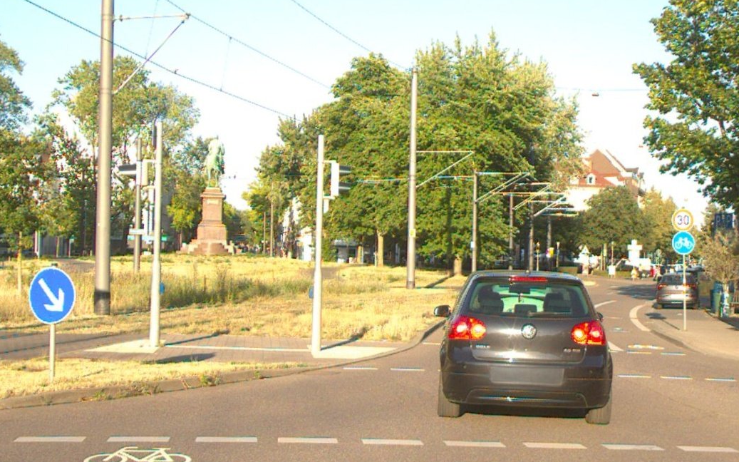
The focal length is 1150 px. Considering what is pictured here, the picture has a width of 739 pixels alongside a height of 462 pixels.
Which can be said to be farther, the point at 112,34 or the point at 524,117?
the point at 524,117

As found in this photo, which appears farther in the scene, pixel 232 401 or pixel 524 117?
pixel 524 117

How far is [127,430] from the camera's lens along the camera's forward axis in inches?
393

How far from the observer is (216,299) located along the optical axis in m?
37.0

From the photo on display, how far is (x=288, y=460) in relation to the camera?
337 inches

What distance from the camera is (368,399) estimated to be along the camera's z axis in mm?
12526

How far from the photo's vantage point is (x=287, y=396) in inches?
499

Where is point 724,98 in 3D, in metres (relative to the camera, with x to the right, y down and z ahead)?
(11.80, -4.22, 37.86)

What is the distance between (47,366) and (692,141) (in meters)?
28.9

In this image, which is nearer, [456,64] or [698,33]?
[698,33]

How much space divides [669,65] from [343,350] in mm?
28344

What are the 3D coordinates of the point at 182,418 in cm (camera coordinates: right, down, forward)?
(-174, 166, 1081)

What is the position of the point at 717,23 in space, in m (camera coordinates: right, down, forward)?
(11.29, -6.42, 37.00)

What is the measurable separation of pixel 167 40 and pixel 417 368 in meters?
14.4

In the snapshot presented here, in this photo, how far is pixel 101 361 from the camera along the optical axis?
51.9 feet

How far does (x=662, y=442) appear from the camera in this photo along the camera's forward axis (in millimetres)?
9990

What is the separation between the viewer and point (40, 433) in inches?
386

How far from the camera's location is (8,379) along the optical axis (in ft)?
43.6

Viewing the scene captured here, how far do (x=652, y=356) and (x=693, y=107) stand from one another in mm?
21499

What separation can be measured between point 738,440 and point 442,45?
6949cm

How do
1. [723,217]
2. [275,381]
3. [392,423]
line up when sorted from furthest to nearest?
1. [723,217]
2. [275,381]
3. [392,423]

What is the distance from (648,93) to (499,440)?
35374 mm

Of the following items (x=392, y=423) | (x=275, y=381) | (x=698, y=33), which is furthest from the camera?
(x=698, y=33)
